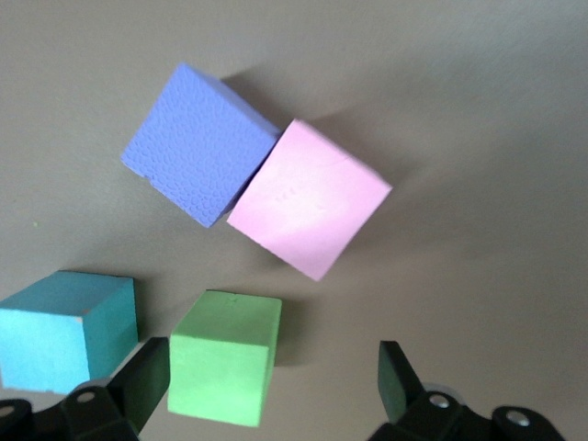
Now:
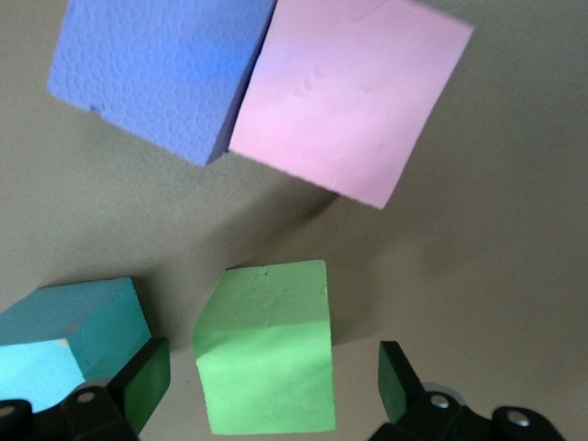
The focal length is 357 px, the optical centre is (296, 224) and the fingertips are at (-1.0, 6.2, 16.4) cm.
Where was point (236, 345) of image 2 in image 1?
[201, 350]
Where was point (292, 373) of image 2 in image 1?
[236, 379]
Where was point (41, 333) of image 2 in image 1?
[60, 309]
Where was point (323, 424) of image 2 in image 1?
[249, 421]
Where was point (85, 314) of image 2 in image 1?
[96, 301]
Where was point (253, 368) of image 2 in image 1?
[209, 369]
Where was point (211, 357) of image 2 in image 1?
[181, 354]
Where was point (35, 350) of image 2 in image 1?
[55, 320]
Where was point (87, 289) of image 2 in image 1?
[99, 281]
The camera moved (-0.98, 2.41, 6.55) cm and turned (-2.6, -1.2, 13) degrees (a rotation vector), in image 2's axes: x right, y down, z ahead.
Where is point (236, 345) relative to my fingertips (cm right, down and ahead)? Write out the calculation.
Match in image 1: (201, 350)
Lens distortion: small
With the camera's turn undone = (201, 350) rotated by (2.6, 1.2, -13) degrees = (239, 348)
Disparity in x = 239 − 236 = 3 px, too small to triangulate
Depth ≈ 15.1 cm
Right of the camera = (x − centre x) × depth / focal length = (236 − 296) × 15.1 / 357 = -2.5 cm
Down from the camera = (y − centre y) × depth / focal length = (345 − 224) × 15.1 / 357 = 5.1 cm
Offset = (right, down, depth) − fingertips = (-2.5, 5.1, 15.1) − (-1.0, 6.2, 16.4) = (-1.5, -1.1, -1.3) cm
Would closing now pinch that exact spot? maybe
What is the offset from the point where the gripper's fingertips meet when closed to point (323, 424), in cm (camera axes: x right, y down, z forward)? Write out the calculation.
Match in image 1: (249, 421)
Lens distortion: small
With the camera's turn undone = (249, 421) rotated by (2.6, 1.2, -13) degrees = (300, 405)
Disparity in x = 300 − 323 = -23 px
Pixels from centre = 300 − 296 = 4 px
Depth = (focal length × move right − pixels from centre × move ahead) / disparity = (357 × (-0.98) − 4 × 6.55) / (-23) = (-349.86 − 26.2) / (-23) = -376.06 / (-23) = 16.4 cm
Right of the camera = (x − centre x) × depth / focal length = (323 − 296) × 16.4 / 357 = 1.2 cm
Down from the camera = (y − centre y) × depth / focal length = (424 − 224) × 16.4 / 357 = 9.2 cm
Offset = (right, down, depth) − fingertips = (1.2, 9.2, 16.4) − (-1.0, 6.2, 16.4) = (2.2, 3.0, 0.0) cm
Would closing now pinch that exact spot? no
